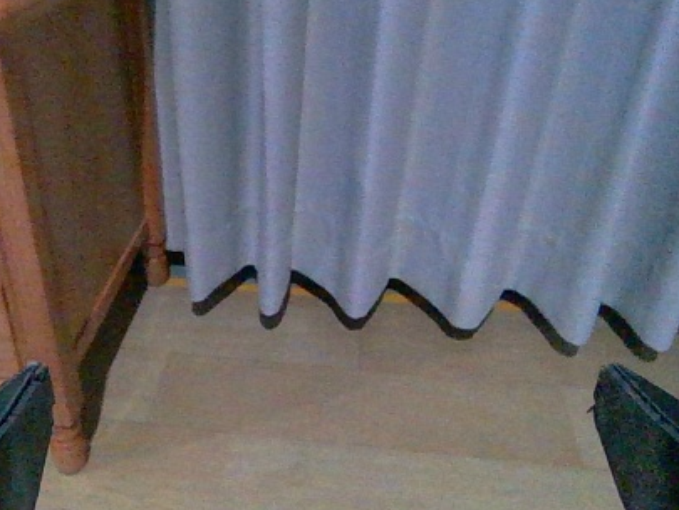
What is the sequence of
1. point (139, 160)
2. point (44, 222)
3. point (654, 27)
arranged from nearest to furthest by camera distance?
1. point (44, 222)
2. point (654, 27)
3. point (139, 160)

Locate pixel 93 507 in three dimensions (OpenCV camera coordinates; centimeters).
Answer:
(-26.1, 26.8, 68.7)

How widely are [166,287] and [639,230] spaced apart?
660 millimetres

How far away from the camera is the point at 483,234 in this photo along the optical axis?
863 mm

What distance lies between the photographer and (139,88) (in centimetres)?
80.9

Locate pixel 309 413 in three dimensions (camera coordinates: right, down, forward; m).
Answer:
(-0.038, 0.195, 0.828)

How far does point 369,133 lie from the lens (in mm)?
792

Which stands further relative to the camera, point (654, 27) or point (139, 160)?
point (139, 160)

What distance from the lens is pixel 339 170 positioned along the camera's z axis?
86.4 cm

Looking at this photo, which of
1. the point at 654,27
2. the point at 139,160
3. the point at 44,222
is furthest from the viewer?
the point at 139,160

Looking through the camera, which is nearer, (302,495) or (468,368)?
(302,495)

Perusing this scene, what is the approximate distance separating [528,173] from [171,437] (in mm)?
532

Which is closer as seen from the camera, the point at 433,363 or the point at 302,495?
the point at 302,495

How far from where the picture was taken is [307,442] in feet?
2.593

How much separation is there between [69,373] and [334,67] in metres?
0.452

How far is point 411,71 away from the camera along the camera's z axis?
0.750 meters

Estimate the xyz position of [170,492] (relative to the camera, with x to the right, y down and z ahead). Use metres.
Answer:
(-0.184, 0.258, 0.713)

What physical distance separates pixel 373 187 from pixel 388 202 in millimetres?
33

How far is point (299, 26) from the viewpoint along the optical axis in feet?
2.420

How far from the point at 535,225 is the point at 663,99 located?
211 mm

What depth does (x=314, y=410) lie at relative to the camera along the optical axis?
2.729ft

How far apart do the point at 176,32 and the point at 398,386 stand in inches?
20.17

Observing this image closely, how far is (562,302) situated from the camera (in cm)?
91.4
